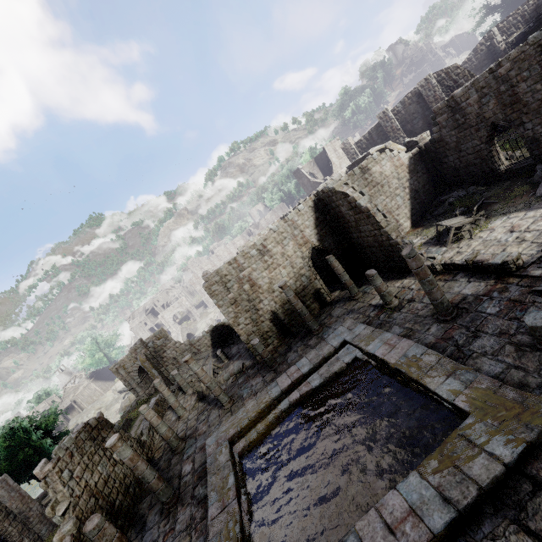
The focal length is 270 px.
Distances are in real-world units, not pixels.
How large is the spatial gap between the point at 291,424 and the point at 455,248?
12792 mm

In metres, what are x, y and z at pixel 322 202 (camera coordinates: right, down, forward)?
(3.71, -4.94, 19.64)

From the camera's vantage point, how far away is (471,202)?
711 inches

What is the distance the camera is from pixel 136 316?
73.2 m

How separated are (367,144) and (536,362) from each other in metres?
29.5

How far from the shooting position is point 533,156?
15.8m

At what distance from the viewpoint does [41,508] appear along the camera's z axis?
21.4 meters

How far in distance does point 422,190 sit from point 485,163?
431cm

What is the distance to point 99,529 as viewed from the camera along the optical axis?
8.20 meters

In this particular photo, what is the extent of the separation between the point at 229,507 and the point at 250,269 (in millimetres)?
12516

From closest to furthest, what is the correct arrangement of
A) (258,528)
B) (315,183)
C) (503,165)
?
(258,528)
(503,165)
(315,183)

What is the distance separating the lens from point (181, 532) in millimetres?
10359

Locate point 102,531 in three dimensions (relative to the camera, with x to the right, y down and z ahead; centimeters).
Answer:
(-513, 791, 823)

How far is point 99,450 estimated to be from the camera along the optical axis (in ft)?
45.7

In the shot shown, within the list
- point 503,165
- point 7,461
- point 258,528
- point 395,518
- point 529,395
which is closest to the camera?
point 395,518

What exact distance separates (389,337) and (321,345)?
4.08 meters

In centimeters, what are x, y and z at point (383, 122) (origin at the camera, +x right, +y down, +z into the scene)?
(1190, -1577, 2875)

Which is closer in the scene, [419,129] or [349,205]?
[349,205]

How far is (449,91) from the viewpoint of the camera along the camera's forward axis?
24953mm

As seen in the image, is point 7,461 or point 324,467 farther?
point 7,461

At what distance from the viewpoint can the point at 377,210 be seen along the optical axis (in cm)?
1543

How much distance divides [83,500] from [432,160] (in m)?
29.4
